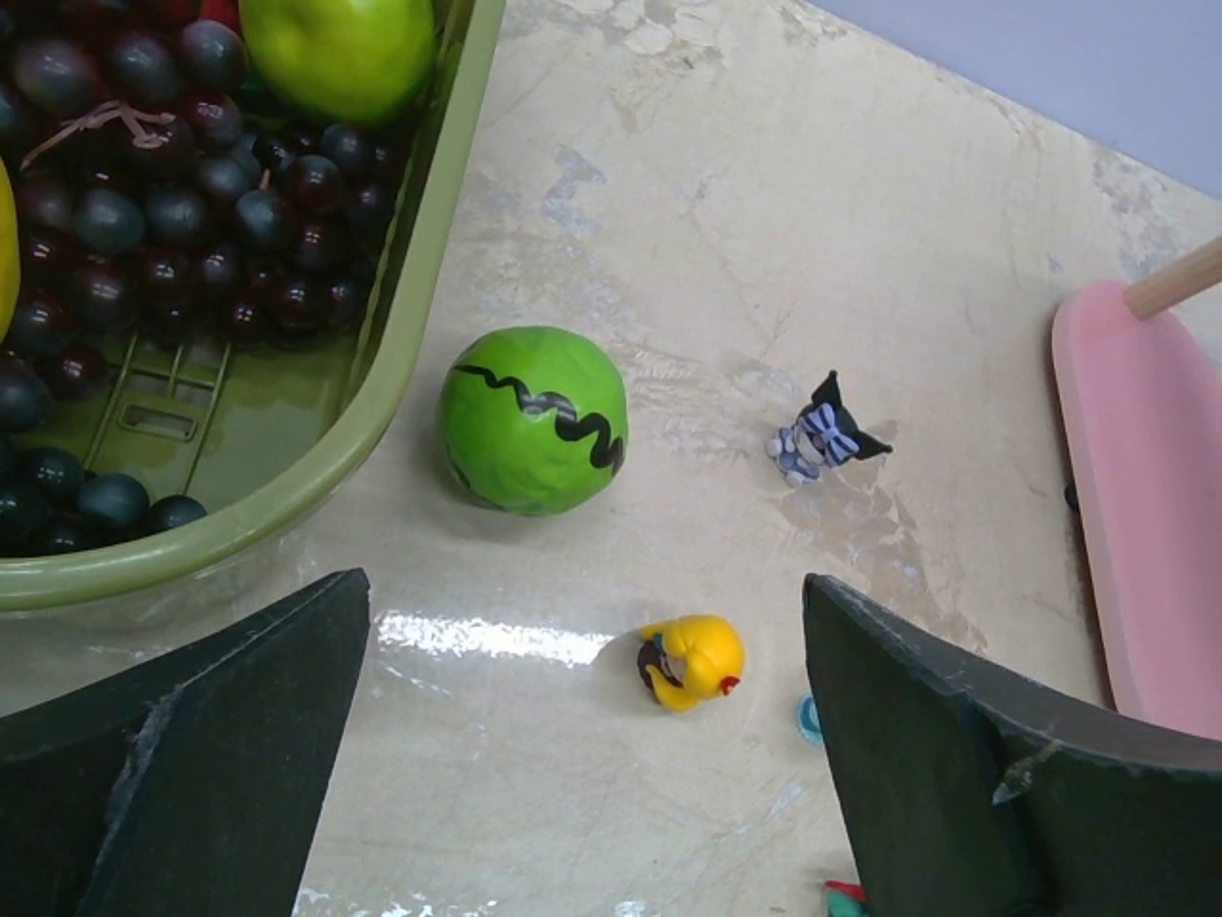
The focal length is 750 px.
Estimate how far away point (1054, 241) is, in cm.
61.9
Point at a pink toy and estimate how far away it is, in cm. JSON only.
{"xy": [1138, 386], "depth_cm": 54.3}
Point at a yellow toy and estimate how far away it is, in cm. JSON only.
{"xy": [694, 658], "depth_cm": 30.3}
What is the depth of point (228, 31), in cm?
23.0
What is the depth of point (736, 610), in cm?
38.0
